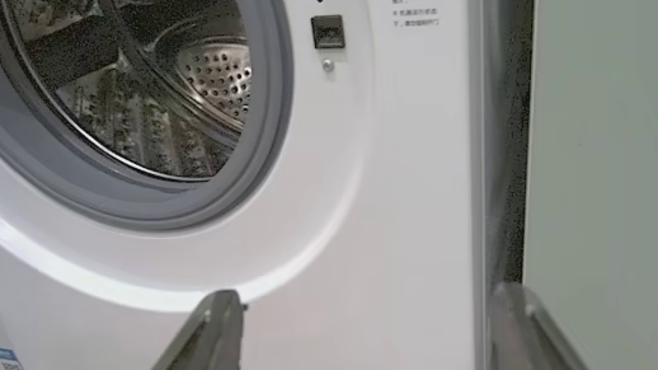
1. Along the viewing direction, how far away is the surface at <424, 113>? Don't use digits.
Forty-three centimetres
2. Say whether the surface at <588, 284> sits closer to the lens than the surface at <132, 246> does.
Yes
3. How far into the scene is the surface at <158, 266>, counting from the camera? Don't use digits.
Sixty-one centimetres
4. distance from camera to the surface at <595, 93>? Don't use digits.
Thirty-nine centimetres
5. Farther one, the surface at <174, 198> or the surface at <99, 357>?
The surface at <99, 357>
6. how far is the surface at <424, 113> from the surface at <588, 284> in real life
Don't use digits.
Eighteen centimetres
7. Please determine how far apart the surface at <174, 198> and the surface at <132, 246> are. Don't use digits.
Eight centimetres
